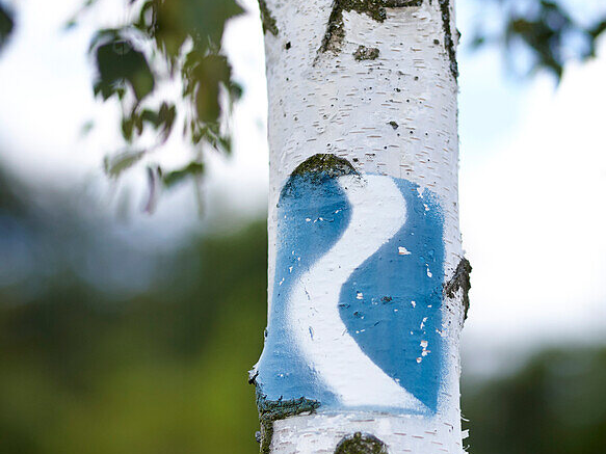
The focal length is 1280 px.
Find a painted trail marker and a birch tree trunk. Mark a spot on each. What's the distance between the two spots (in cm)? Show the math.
Painted trail marker: pixel (354, 295), depth ~ 77.0 cm
Birch tree trunk: pixel (365, 268), depth ~ 77.5 cm
Difference in the image plane ~ 1.7 cm
Depth difference = 77.5 - 77.0 = 0.5 cm
Distance = sqrt(difference in the image plane**2 + depth difference**2) = sqrt(1.7**2 + 0.5**2) = 1.8 cm
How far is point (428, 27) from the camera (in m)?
0.835
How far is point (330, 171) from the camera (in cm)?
79.7
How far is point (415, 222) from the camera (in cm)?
79.0
